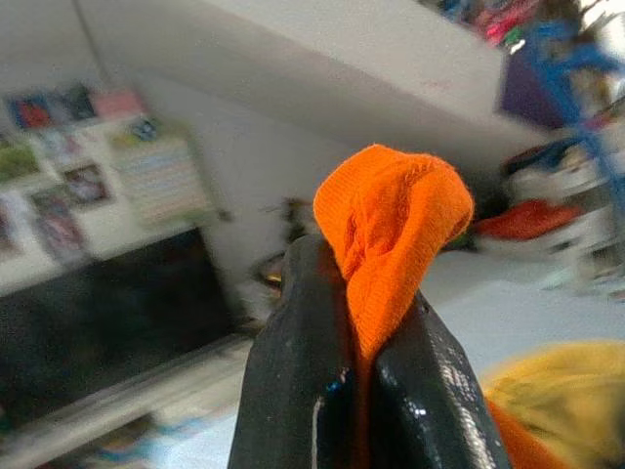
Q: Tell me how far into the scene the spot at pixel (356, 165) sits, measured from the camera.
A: 7.9 cm
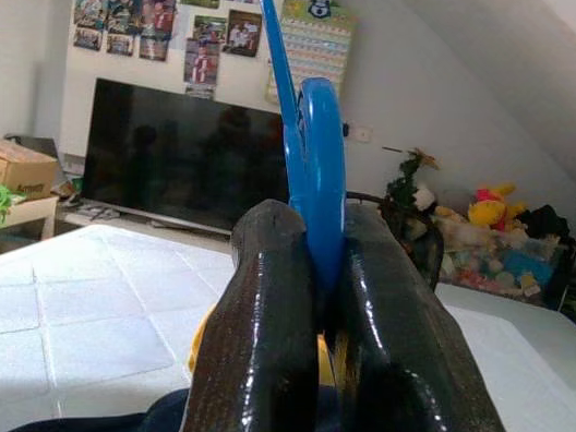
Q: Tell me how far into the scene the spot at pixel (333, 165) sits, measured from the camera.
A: 7.2 cm
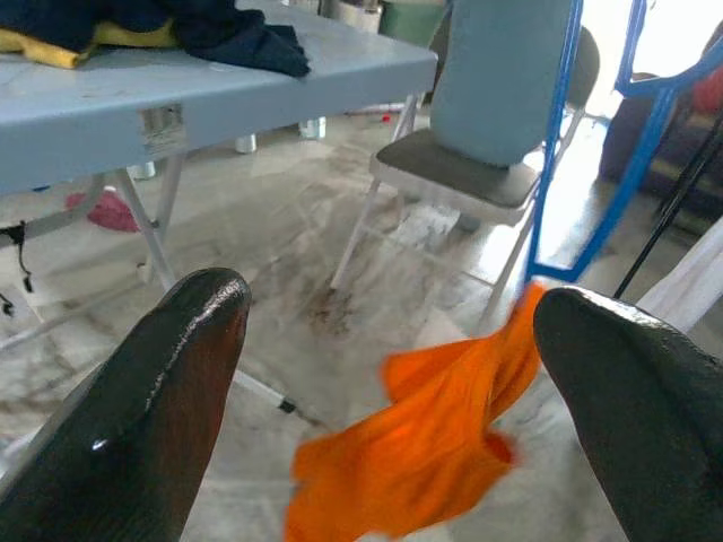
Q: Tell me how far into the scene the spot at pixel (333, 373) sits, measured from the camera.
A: 104.2 cm
